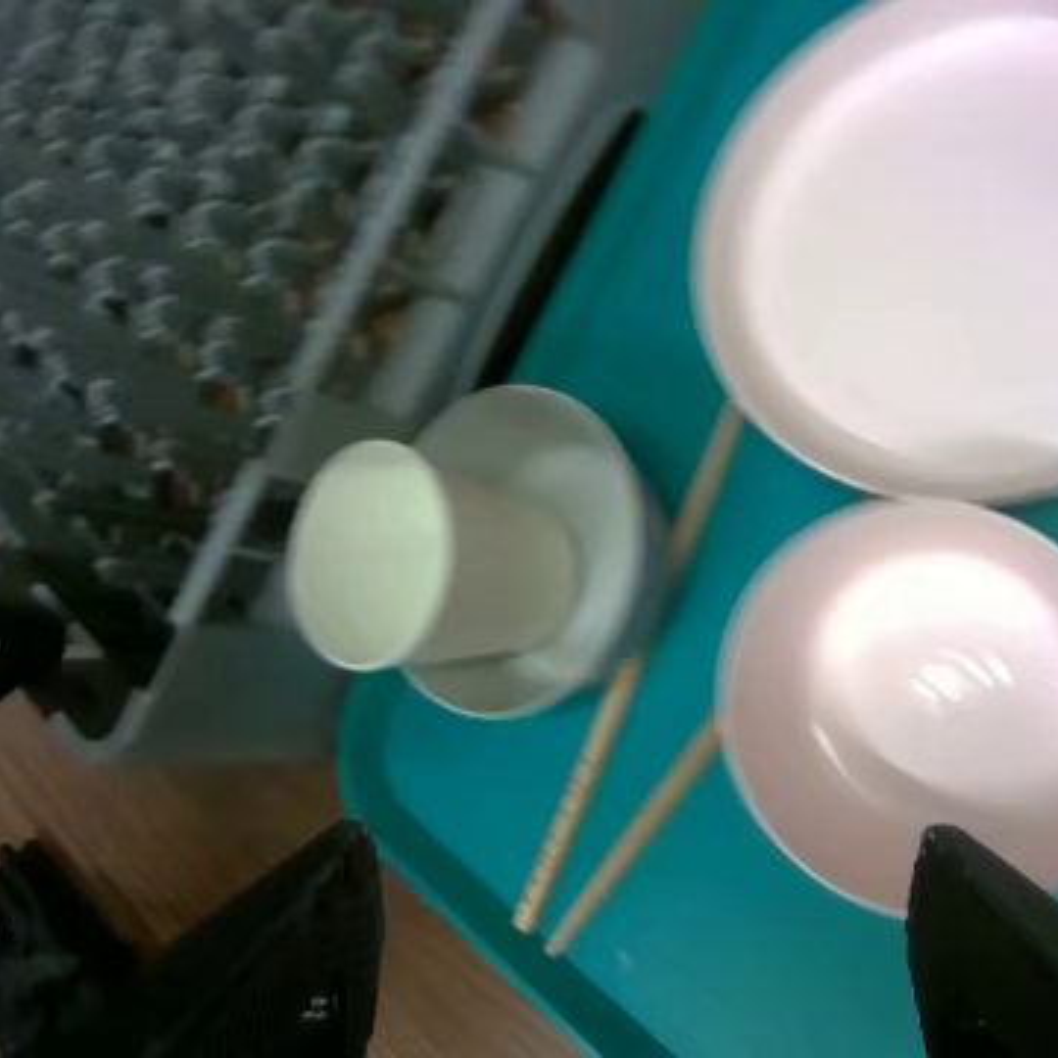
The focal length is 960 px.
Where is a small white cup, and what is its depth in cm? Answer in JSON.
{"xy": [430, 568], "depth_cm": 30.4}
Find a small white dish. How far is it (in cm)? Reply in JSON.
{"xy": [515, 439], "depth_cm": 36.2}
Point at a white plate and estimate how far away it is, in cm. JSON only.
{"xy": [1012, 204], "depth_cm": 32.1}
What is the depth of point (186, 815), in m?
0.464
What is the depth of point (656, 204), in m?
0.390
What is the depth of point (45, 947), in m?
0.461
